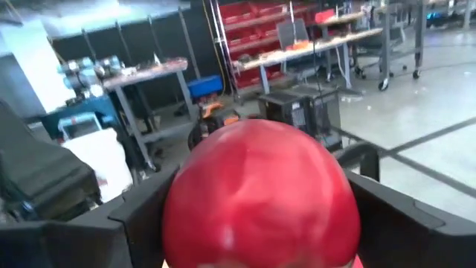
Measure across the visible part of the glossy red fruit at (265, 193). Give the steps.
Actual span ≈ 6.0 cm
Edge pixels: (169, 193), (352, 193)
Span in the image = 352 − 169 = 183 px
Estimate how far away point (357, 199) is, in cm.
9.0
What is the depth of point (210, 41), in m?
3.830
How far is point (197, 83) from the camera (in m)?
3.542
